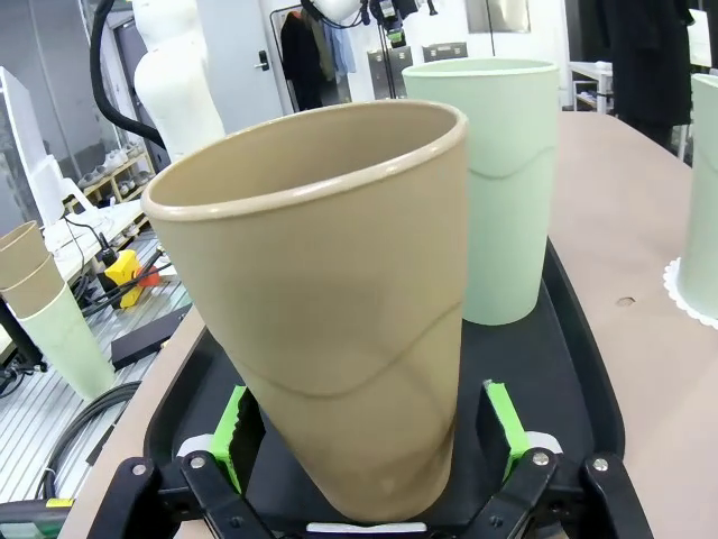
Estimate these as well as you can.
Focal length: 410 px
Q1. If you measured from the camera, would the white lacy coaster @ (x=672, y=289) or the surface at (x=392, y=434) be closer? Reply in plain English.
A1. The surface at (x=392, y=434) is nearer the lens.

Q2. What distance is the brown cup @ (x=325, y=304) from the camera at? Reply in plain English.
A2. Maybe 8.2 cm.

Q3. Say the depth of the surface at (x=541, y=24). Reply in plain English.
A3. 330.5 cm or so.

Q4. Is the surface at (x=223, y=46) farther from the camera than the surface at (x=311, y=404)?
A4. yes

